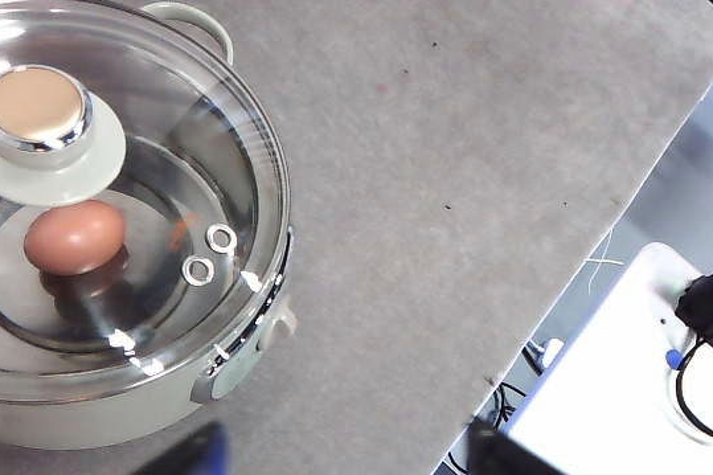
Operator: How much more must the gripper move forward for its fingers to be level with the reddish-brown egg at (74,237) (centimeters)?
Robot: 23.0 centimeters
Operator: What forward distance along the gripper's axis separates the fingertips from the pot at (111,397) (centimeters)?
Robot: 14.1 centimeters
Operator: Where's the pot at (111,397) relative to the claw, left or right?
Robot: left
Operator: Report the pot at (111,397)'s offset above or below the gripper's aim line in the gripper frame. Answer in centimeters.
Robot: down 6.5 centimeters
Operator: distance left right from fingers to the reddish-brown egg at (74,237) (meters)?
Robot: left 0.157 meters
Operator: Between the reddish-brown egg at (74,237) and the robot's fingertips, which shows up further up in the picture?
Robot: the reddish-brown egg at (74,237)
